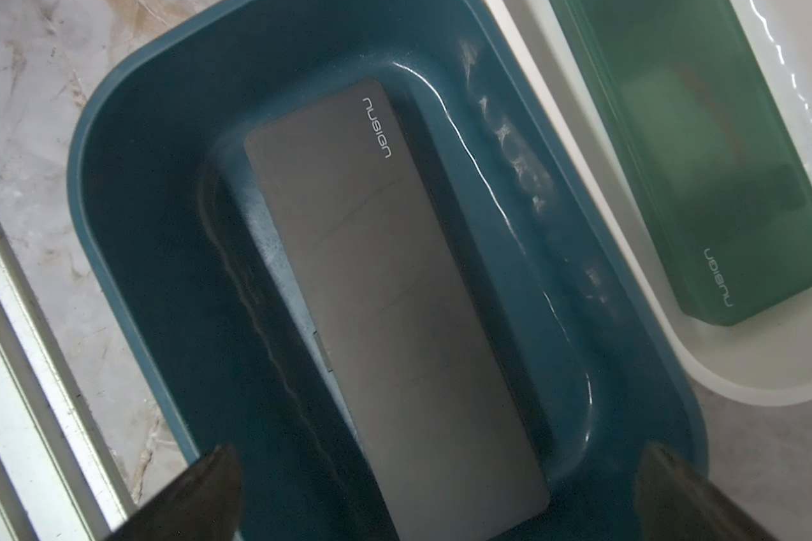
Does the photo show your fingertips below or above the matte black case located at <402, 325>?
below
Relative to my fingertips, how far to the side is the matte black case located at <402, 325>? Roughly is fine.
left 2 cm
